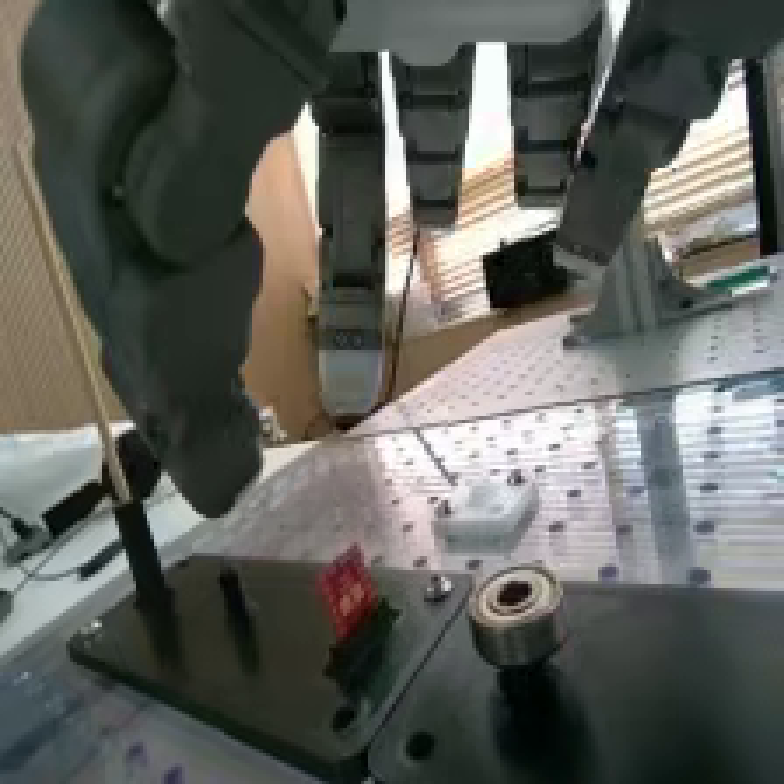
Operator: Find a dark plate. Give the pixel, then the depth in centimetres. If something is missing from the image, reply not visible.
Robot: 208,687, 16 centimeters
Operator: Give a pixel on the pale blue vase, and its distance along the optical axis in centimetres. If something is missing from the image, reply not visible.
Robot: not visible
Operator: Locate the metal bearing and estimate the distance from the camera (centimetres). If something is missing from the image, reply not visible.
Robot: 516,614, 11 centimeters
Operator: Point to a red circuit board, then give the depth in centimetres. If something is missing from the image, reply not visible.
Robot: 348,593, 15 centimeters
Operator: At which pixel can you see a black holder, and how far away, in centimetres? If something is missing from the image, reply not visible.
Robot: 362,649, 15 centimeters
